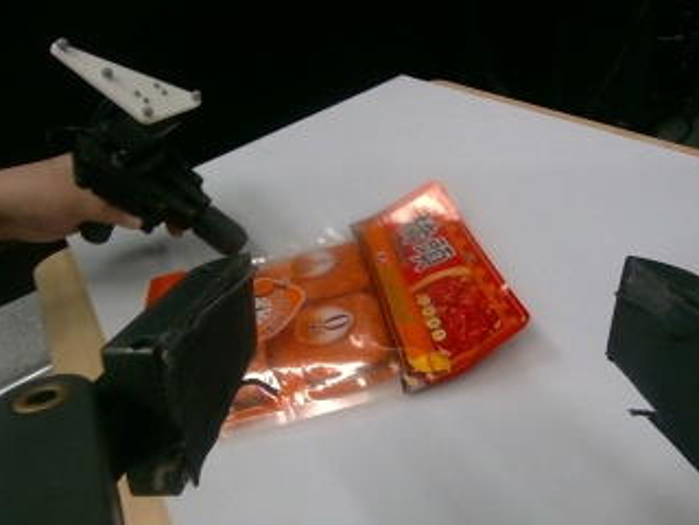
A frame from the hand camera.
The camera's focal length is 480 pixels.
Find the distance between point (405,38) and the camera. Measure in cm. 147.2 cm
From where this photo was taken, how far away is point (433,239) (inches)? 14.4 in
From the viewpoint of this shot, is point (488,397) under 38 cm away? yes
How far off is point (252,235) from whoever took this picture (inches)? 18.0 in
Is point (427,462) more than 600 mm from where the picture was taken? no
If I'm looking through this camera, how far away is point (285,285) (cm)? 36.6 cm
